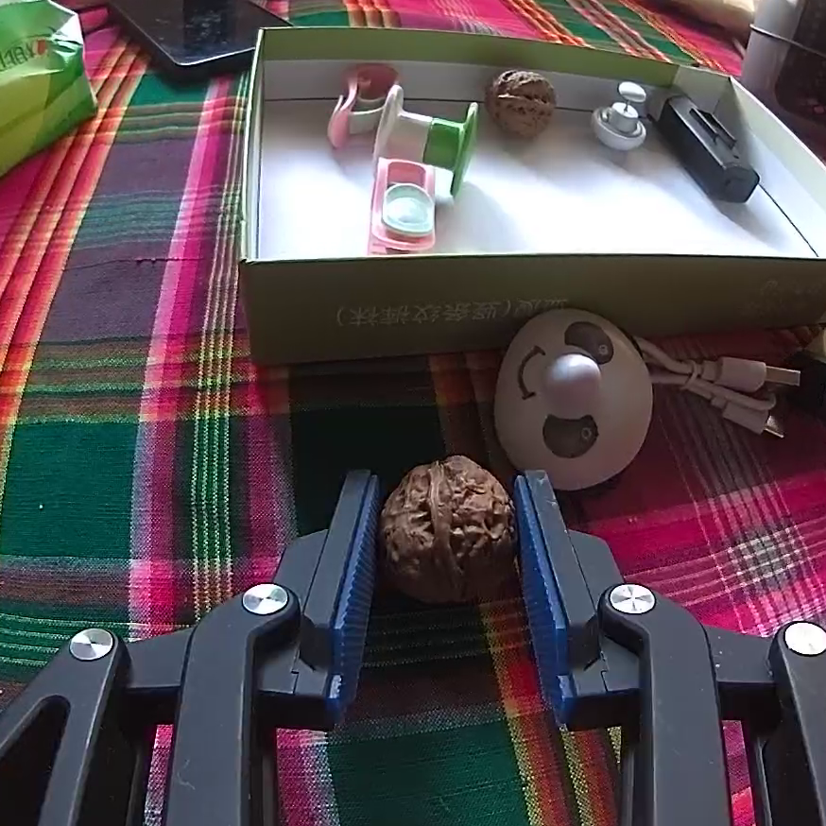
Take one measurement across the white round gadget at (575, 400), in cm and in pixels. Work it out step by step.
Physical span ~ 4.0 cm
Edge pixels: (501, 363), (644, 436)
Span in the image = sqrt((644 - 501)**2 + (436 - 363)**2) = 161 px
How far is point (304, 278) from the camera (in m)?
0.123
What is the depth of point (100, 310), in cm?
14.9
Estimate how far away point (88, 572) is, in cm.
10.4
